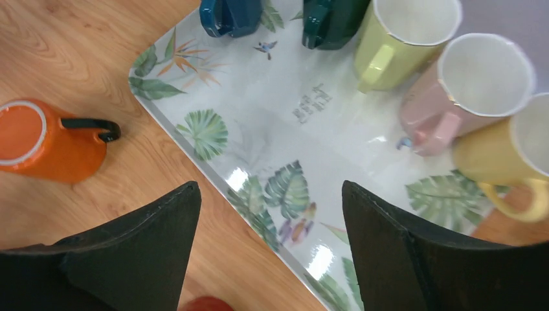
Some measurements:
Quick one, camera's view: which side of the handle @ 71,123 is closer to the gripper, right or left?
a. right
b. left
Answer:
a.
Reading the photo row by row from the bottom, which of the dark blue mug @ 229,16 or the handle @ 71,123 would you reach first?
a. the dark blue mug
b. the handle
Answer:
b.
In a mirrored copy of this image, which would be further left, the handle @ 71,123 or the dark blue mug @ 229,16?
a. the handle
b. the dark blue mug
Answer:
b.
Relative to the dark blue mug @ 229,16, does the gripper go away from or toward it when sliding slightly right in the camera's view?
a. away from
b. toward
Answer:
a.
